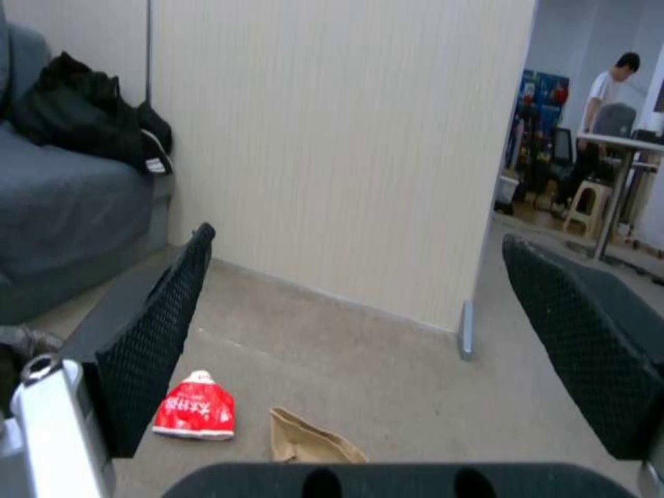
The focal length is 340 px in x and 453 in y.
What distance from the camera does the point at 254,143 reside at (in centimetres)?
125.1

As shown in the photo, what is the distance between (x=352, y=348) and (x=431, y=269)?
0.380 m

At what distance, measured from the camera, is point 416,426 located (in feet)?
2.712

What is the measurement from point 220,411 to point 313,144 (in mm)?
761

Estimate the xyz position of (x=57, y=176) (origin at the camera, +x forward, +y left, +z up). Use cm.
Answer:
(86.4, 71.0, 14.4)

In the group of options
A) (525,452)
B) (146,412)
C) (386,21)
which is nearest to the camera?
(146,412)

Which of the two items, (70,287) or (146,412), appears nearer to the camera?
(146,412)

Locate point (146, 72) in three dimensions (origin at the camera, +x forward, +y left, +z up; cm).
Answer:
(126.9, 70.4, 50.5)

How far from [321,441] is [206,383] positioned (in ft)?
0.869

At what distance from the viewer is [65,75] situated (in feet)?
3.902

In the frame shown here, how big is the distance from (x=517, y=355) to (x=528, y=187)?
15.215 feet

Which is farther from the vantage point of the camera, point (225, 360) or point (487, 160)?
point (487, 160)

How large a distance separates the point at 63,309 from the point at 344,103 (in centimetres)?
96.6

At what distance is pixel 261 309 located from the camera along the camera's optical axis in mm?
1139

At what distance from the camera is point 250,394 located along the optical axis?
0.807 metres

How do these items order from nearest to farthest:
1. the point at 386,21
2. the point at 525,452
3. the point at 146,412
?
the point at 146,412
the point at 525,452
the point at 386,21

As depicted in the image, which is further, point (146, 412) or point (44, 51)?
point (44, 51)

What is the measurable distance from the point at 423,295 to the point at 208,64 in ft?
3.291

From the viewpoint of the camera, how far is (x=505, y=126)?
1.092 metres

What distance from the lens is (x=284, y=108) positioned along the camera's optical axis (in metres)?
1.205

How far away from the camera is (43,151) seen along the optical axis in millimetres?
999

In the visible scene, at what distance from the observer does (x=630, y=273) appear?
8.413ft

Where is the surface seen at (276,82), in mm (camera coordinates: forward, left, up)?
(1192, 202, 443)
